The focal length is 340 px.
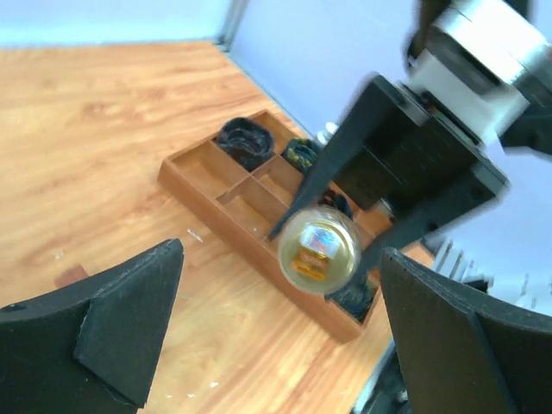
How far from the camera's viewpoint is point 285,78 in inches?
32.52

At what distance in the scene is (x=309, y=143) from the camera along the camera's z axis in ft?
2.007

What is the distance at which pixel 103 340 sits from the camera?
0.281 feet

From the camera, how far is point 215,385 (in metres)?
0.354

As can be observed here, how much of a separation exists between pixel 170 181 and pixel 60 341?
41.3 cm

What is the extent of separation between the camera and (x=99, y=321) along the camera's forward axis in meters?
0.084

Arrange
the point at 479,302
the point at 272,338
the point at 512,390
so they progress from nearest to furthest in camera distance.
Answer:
the point at 512,390 < the point at 479,302 < the point at 272,338

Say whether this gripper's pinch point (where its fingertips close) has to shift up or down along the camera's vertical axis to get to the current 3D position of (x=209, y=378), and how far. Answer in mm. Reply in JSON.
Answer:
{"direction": "down", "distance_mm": 160}

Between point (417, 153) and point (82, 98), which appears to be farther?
point (82, 98)

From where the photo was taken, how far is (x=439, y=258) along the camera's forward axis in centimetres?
68.7

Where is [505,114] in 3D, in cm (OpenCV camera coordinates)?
(12.4, -5.3, 18.4)

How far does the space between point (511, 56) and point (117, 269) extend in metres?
0.177

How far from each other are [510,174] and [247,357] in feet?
1.906

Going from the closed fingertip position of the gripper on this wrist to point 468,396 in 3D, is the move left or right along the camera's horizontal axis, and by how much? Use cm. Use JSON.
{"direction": "right", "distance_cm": 4.4}

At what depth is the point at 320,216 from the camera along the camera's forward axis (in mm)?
189

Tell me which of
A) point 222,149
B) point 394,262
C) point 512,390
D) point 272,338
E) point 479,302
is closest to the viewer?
point 512,390

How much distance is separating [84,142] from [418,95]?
442 millimetres

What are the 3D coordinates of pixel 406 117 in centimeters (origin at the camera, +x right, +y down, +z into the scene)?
(7.6, -5.6, 20.4)

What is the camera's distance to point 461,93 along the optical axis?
187 millimetres

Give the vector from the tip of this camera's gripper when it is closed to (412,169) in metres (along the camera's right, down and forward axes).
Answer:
(0.085, -0.045, 0.067)

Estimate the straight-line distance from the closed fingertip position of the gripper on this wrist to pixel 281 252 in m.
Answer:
0.026

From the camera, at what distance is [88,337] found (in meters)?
0.079

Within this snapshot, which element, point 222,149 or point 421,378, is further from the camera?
point 222,149

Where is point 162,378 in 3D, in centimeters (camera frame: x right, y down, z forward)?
(-12.0, 17.0, 33.7)

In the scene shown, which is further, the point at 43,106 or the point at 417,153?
the point at 43,106

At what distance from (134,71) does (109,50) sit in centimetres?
6.3

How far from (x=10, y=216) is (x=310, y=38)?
0.658 meters
